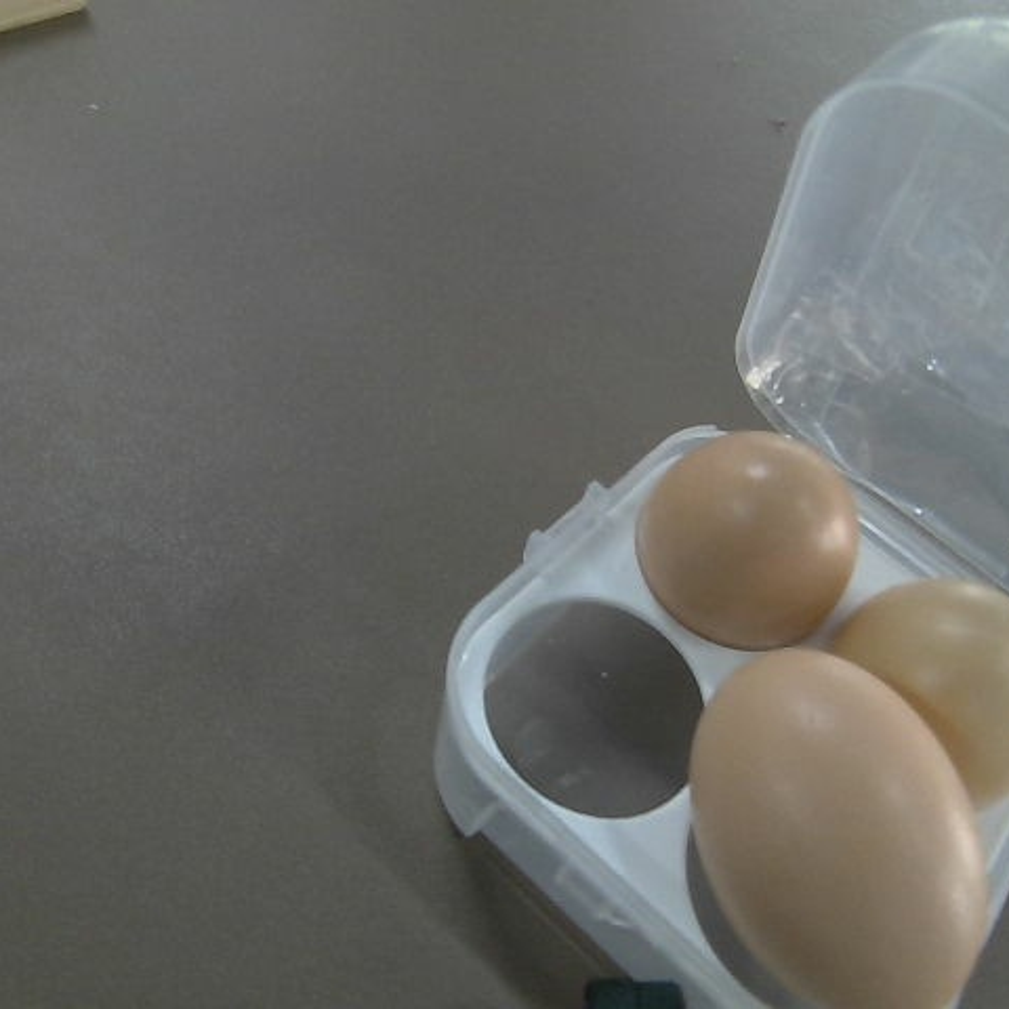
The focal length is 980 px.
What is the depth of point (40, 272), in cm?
24.4
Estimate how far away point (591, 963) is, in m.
0.181
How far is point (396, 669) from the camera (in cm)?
20.6
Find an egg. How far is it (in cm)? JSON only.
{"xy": [833, 820], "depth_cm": 13.9}
